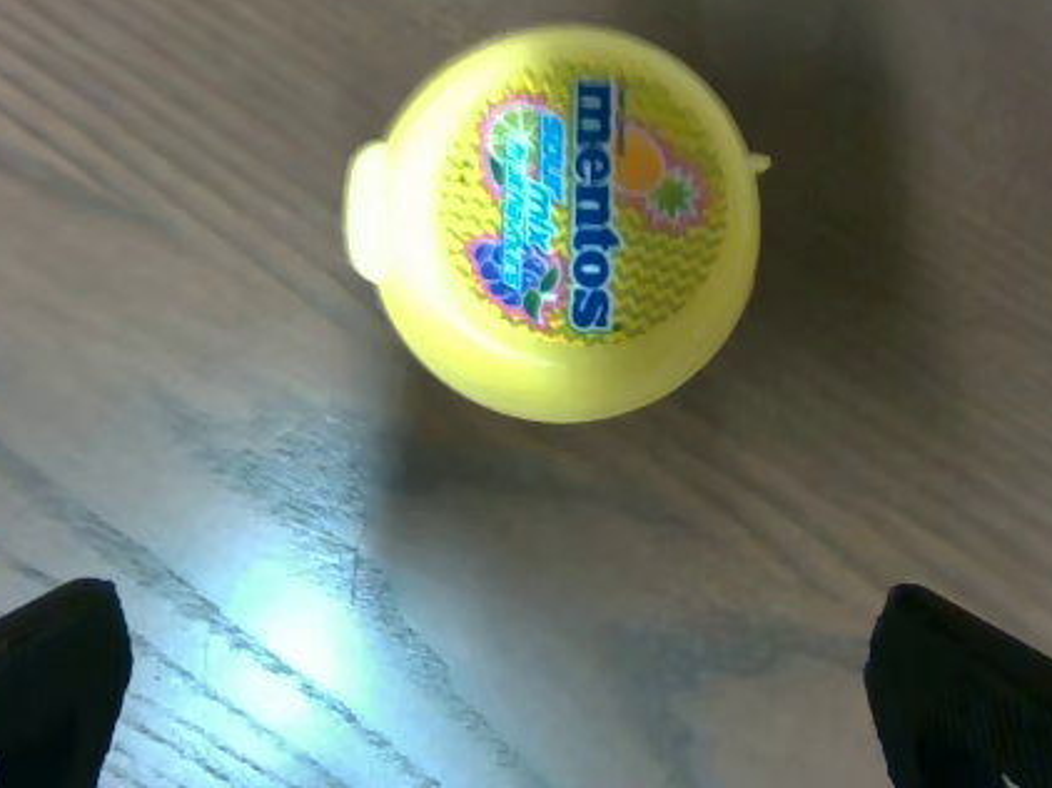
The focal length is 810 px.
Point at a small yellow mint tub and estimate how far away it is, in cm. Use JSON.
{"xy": [554, 188], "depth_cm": 10.6}
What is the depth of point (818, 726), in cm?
19.0
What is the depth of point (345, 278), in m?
0.20
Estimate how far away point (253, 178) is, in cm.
19.9
